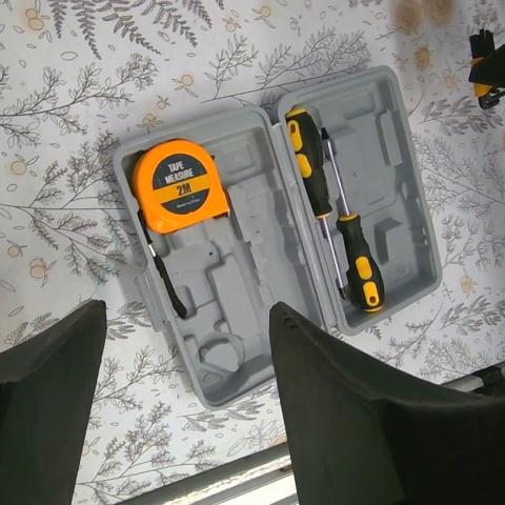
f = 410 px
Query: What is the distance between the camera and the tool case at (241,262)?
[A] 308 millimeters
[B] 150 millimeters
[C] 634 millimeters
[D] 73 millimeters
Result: [A]
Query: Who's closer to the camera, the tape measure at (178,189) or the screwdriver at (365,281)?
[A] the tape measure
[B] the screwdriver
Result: [A]
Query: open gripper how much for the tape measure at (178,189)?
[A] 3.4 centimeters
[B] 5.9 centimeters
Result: [B]
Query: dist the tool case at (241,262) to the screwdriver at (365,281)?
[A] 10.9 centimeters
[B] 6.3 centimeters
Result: [A]
